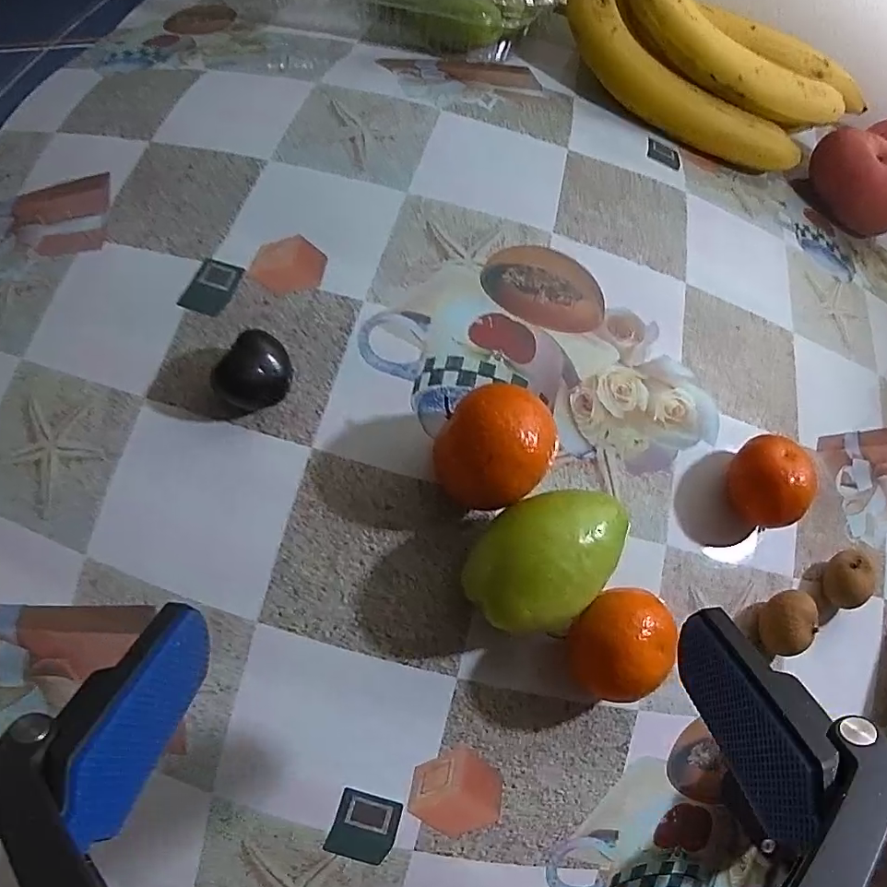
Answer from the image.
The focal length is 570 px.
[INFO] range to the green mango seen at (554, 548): 15.4 cm
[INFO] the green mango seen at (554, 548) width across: 5.1 cm
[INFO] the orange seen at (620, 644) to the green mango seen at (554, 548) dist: 3.6 cm
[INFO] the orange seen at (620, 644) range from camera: 15.2 cm
